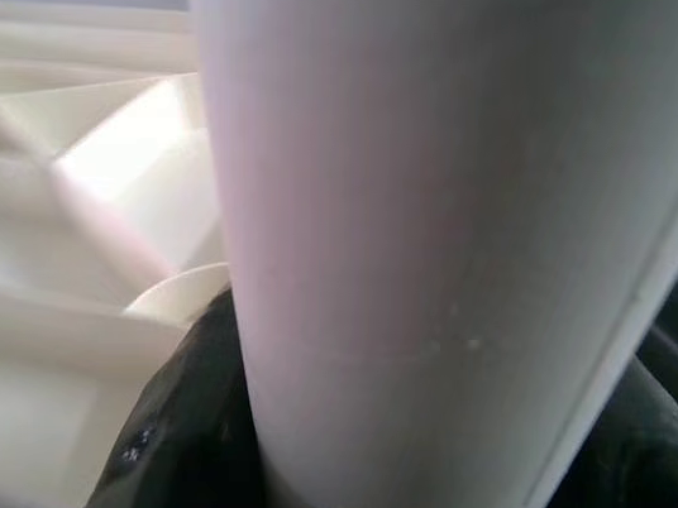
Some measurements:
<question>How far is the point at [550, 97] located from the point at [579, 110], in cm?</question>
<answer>0.3 cm.</answer>
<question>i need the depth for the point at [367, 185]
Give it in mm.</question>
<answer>47 mm.</answer>
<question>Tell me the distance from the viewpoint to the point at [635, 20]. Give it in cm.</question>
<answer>3.8 cm.</answer>
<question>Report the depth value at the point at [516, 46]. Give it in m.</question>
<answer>0.038 m.</answer>
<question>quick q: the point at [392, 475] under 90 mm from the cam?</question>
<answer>Yep.</answer>
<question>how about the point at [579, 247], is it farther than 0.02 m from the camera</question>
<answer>Yep.</answer>
